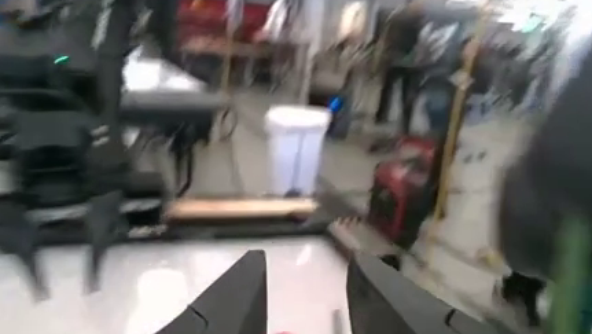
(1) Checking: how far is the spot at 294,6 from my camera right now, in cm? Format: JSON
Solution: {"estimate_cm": 490.8}
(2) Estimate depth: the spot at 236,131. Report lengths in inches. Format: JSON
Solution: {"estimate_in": 180.5}
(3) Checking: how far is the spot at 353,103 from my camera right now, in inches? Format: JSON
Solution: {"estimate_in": 196.7}
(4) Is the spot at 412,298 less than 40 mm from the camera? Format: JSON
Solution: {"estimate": false}
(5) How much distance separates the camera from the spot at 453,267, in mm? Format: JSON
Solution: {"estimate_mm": 2691}
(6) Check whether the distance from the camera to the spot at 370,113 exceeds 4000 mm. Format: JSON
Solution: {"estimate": true}
